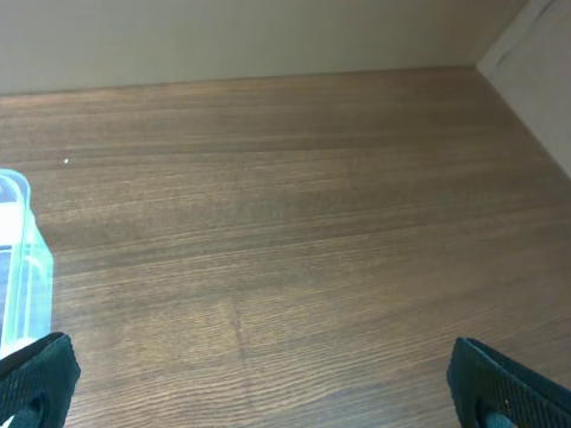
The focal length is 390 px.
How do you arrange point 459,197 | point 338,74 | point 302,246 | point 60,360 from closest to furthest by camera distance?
point 60,360, point 302,246, point 459,197, point 338,74

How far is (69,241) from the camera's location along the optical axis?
13.34 inches

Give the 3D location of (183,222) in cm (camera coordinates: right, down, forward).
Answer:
(-10.0, 0.9, 37.5)

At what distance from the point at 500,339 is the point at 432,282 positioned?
0.260ft

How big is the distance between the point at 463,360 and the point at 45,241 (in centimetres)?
35.2

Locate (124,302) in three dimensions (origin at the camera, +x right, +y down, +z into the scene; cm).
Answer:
(-13.8, 7.6, 32.1)

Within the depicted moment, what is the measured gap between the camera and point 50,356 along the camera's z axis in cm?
8.1

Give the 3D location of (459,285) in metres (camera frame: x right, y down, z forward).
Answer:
(0.178, 0.074, 0.405)

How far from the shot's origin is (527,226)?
1.549 ft

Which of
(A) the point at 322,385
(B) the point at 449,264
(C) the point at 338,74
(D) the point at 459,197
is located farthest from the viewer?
(C) the point at 338,74

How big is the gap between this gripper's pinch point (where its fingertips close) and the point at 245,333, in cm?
24.7

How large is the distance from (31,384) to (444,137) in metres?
0.543

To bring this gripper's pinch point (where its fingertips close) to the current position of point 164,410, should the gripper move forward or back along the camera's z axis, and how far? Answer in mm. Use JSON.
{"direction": "forward", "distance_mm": 191}

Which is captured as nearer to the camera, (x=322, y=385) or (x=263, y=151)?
(x=322, y=385)

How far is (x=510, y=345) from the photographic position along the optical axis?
1.250 ft

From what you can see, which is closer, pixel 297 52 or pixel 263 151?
pixel 263 151

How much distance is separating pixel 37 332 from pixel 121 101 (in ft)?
0.908

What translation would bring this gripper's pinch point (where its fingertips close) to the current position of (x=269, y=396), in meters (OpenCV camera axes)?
(-0.007, 0.112, 0.213)

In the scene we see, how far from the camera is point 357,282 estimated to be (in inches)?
15.02

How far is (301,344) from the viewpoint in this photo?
336mm

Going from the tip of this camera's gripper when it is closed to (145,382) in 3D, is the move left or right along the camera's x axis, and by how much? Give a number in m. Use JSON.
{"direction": "left", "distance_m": 0.103}

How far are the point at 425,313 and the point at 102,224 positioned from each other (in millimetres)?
320

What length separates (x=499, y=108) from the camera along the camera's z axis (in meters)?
0.594

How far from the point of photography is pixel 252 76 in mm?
511

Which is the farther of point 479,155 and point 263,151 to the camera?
point 479,155

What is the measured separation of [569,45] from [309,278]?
46.4cm

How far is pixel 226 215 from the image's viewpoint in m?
0.390
